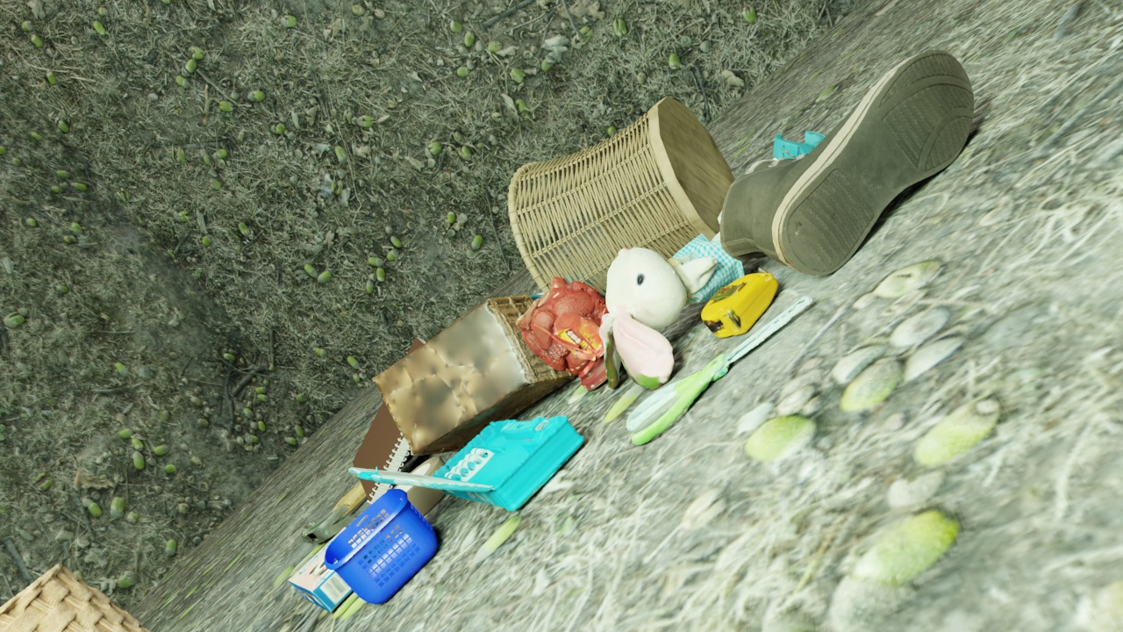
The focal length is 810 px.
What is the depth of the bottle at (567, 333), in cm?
82.6
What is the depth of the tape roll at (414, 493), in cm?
92.5
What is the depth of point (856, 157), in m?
0.633
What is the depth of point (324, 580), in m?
0.870
